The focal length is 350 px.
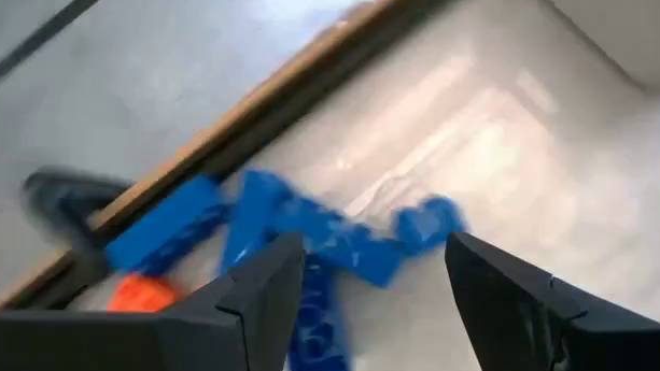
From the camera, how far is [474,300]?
0.282ft

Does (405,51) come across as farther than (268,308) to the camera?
Yes

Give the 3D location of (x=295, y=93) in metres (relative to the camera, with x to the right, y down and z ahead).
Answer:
(-0.021, -0.055, 0.209)

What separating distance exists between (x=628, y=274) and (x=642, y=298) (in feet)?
0.043

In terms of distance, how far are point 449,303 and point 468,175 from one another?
0.239ft

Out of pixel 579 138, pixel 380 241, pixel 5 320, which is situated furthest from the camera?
pixel 579 138

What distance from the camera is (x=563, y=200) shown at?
19.1cm

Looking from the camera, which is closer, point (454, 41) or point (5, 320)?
point (5, 320)

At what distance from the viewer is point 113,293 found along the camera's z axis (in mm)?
211

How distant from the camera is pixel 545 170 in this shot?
0.194m

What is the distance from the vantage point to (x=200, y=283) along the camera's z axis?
21.0cm

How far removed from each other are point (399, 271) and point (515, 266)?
0.403 ft

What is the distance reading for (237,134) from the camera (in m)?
0.206

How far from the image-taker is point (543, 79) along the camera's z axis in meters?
0.202

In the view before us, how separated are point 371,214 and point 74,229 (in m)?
0.166

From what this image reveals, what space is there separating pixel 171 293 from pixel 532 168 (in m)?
0.214

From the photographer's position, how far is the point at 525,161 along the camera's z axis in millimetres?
197

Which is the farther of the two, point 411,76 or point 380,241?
point 411,76

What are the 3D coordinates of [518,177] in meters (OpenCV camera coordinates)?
(0.107, -0.004, 0.196)

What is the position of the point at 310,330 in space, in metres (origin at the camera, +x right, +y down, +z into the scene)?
(-0.010, 0.073, 0.174)

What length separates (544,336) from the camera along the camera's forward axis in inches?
2.38

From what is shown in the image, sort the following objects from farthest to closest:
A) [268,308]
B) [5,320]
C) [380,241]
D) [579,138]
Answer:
[579,138] → [380,241] → [268,308] → [5,320]

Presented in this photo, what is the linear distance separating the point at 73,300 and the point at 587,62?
1.111 feet
